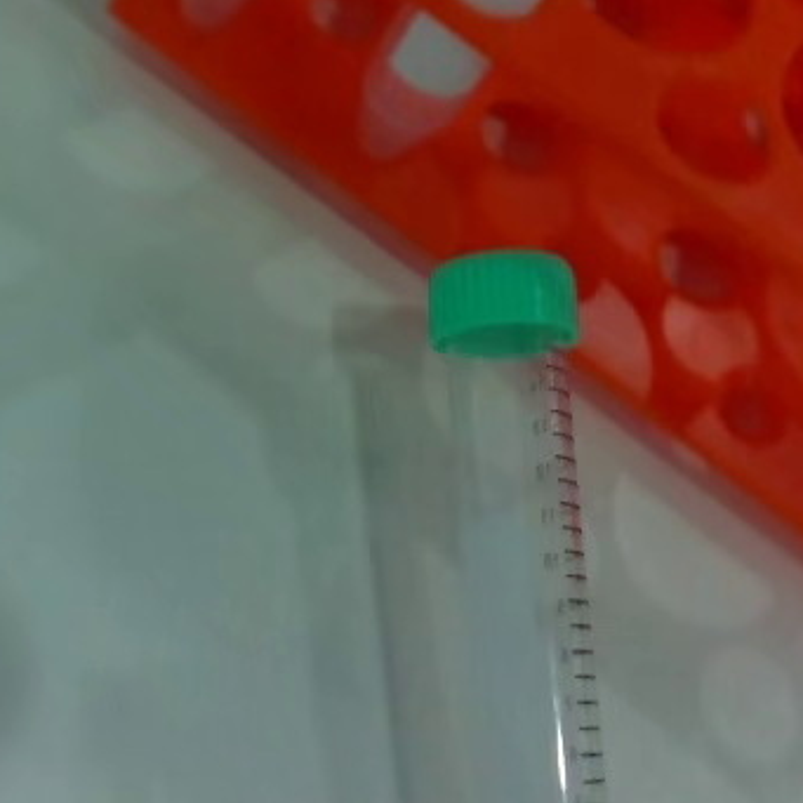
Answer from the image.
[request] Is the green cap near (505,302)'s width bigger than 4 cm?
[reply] no
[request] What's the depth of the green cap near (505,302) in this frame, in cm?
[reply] 19.6 cm
